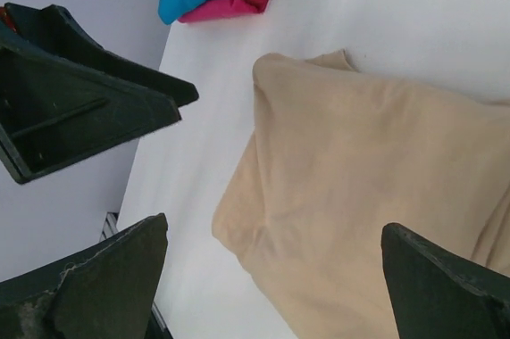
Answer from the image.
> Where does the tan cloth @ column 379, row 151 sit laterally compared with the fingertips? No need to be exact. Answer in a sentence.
Laterally, the tan cloth lies away from the gripper tips by 7 centimeters right.
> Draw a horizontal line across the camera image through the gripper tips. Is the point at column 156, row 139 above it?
Yes.
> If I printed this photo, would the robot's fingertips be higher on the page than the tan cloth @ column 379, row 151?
No.
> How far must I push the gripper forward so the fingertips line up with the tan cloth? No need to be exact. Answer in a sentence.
The remaining forward travel before the fingers are even with the tan cloth is 11 centimeters.
